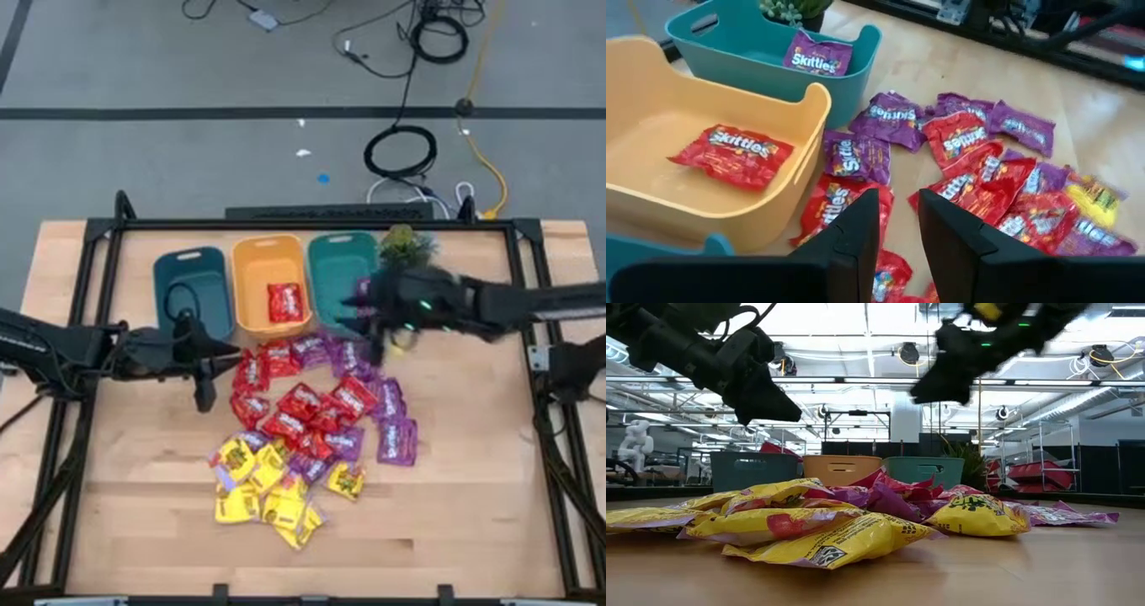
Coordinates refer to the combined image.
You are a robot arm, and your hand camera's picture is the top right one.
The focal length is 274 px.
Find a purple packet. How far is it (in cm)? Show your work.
Location: (816, 55)
Endpoints: (788, 46), (848, 65)
Size in the image = sqrt((848 - 788)^2 + (65 - 46)^2) = 63 px
True size: about 8.2 cm
Depth = focal length * true size / size in the image = 274 * 8.2 / 63 = 35.7 cm
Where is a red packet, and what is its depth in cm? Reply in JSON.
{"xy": [733, 155], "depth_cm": 24.5}
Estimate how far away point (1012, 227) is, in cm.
22.7
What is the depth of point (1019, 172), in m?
0.27
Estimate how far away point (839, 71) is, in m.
0.35
